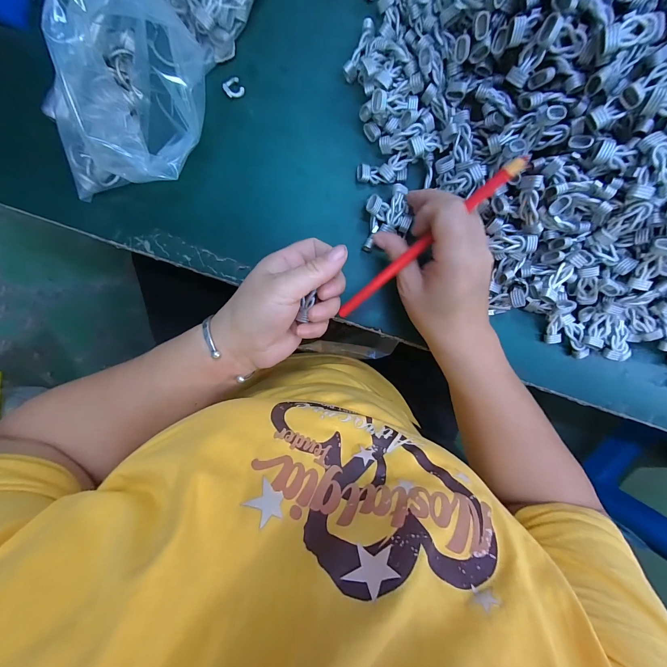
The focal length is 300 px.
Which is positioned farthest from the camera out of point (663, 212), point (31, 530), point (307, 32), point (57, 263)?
point (57, 263)

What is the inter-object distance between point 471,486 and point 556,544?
75 millimetres

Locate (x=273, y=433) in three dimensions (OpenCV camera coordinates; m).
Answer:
(-0.038, 0.062, 0.190)

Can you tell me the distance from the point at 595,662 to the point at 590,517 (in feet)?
0.42

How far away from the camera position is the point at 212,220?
0.891ft

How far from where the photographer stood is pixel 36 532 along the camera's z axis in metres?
0.13

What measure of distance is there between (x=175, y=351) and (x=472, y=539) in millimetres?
230

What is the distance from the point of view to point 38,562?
0.382ft

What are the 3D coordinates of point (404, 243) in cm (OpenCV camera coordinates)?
(5.8, -7.3, 24.8)

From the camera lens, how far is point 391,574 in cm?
14.2

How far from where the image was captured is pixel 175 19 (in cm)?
24.1

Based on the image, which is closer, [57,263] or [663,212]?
[663,212]

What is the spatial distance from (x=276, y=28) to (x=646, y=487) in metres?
1.62

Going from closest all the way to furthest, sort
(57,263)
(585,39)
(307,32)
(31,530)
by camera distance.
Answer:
(31,530)
(585,39)
(307,32)
(57,263)

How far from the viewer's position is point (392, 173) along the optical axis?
26.6cm

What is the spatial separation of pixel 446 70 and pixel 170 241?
0.27 m

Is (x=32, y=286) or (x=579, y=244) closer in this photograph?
(x=579, y=244)

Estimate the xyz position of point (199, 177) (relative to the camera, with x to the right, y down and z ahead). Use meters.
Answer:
(-0.115, -0.134, 0.261)

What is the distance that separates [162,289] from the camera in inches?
17.52

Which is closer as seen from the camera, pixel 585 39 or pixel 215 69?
pixel 585 39

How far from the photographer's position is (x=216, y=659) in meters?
0.11

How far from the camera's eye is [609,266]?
26.5 cm

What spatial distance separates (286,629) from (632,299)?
358 millimetres
